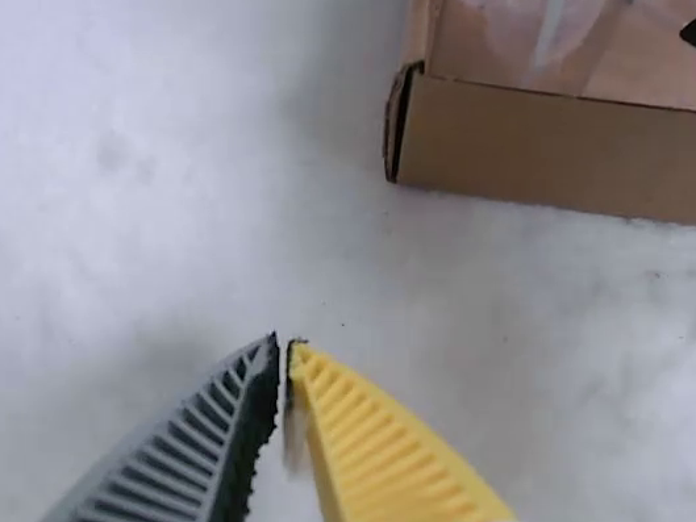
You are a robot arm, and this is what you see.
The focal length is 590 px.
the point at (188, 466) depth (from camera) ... 9 centimetres
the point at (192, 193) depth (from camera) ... 19 centimetres
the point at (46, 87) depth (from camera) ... 21 centimetres
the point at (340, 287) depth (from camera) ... 18 centimetres
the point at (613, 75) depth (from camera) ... 22 centimetres
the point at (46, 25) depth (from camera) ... 23 centimetres
